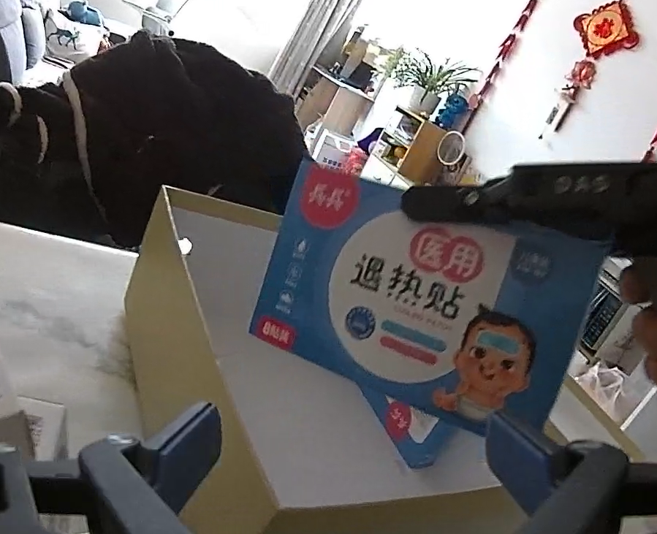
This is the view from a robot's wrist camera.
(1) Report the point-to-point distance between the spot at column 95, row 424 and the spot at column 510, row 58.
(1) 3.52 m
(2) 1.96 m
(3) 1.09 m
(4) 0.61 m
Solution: (1) 3.52 m
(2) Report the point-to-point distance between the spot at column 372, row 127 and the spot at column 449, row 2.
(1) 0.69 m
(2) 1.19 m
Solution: (2) 1.19 m
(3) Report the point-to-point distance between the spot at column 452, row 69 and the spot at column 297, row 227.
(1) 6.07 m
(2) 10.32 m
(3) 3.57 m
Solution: (3) 3.57 m
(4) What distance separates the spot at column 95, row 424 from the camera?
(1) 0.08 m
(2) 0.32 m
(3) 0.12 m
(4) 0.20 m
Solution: (2) 0.32 m
